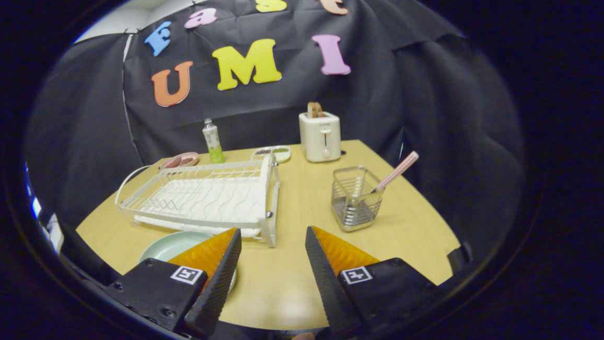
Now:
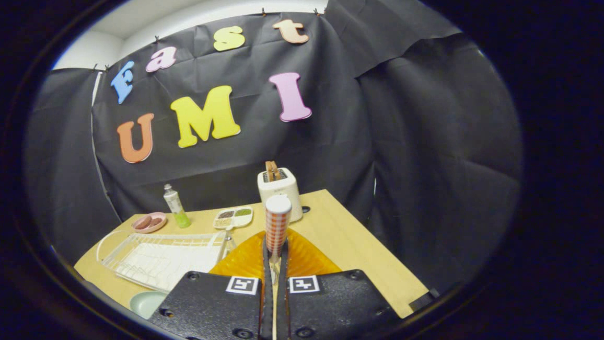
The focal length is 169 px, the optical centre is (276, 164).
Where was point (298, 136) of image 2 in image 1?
[336, 90]
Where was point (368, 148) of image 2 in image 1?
[398, 112]
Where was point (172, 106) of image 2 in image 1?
[214, 54]
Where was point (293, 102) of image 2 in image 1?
[334, 59]
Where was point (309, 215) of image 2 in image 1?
[345, 157]
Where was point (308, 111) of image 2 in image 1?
[348, 69]
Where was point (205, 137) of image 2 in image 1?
[245, 81]
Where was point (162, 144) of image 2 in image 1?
[199, 88]
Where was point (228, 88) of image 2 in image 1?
[271, 41]
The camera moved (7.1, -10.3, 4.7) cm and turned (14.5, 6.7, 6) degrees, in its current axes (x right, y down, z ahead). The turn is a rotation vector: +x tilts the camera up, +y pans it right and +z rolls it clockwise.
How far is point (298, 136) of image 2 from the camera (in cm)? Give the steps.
In image 1: (336, 90)
Lens distortion: too large to triangulate
Depth by eye ≈ 80.9 cm
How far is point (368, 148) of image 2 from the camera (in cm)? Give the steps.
In image 1: (398, 112)
Lens distortion: too large to triangulate
Depth by eye ≈ 81.0 cm
